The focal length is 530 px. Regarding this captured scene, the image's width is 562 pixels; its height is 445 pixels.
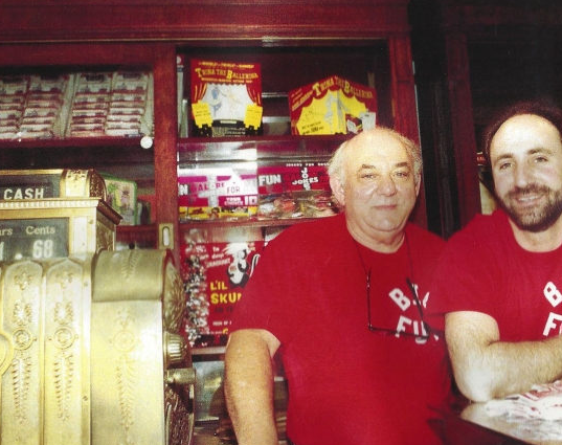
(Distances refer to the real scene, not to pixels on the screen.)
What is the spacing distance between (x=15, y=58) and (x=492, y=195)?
1872mm

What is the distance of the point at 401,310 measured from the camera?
1458 mm

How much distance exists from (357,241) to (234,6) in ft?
3.46

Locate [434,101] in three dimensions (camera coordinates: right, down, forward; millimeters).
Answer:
(614, -484, 2047)

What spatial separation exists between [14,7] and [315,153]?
124cm

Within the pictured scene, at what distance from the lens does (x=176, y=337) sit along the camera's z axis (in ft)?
2.43

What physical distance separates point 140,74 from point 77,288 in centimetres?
166

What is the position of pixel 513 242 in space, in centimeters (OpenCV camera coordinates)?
(66, 6, 144)

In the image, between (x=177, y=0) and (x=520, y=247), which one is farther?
(x=177, y=0)

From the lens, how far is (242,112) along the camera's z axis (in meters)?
2.18

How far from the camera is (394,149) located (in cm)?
164

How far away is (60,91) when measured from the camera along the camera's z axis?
221 centimetres

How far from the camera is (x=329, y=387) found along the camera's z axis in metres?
1.40

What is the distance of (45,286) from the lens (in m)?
0.74

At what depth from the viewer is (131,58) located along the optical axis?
205 centimetres

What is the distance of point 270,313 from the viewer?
1477mm

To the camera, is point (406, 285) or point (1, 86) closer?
point (406, 285)

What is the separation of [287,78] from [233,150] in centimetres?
43

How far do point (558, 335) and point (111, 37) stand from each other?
1.82 meters

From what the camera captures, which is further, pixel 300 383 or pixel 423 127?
pixel 423 127

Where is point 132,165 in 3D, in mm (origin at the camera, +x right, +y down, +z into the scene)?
(-613, -237, 2264)
